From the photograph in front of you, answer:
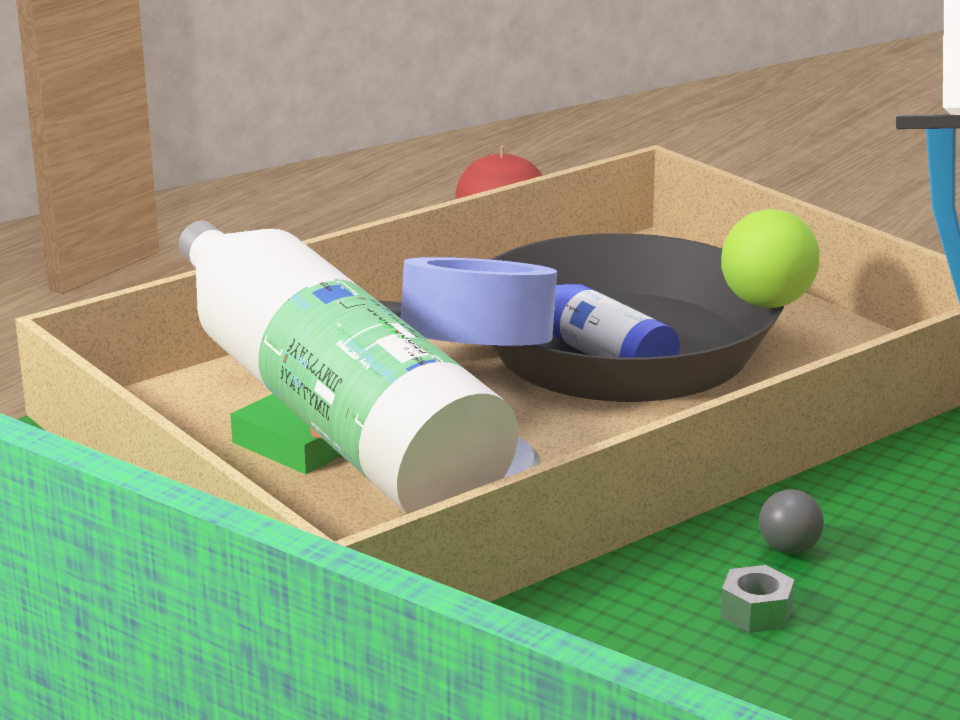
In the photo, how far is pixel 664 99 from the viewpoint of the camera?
5146 mm

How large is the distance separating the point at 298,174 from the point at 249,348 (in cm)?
344.6

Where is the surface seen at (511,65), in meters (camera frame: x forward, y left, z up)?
(4.951, -0.080, 0.750)

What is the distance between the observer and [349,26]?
465.7 cm

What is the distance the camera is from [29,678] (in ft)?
3.515

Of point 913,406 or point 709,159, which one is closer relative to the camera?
point 913,406

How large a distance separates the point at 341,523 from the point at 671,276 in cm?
43.3

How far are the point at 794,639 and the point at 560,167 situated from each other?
11.808ft

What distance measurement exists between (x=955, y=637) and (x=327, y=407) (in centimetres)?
39.1

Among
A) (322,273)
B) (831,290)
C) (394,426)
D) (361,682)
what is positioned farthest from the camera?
(831,290)

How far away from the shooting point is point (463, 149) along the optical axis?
4791 millimetres

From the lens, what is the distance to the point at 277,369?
3.952 feet

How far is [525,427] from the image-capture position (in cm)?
136.0

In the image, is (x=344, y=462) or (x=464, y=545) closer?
(x=464, y=545)

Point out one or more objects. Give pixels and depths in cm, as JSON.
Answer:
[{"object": "nut", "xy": [757, 598], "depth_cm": 112.5}, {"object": "ball", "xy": [791, 521], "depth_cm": 118.6}]

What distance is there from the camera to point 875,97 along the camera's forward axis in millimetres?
5150

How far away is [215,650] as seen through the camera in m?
0.961

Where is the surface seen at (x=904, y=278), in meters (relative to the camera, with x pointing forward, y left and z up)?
(1.482, -0.324, 0.062)
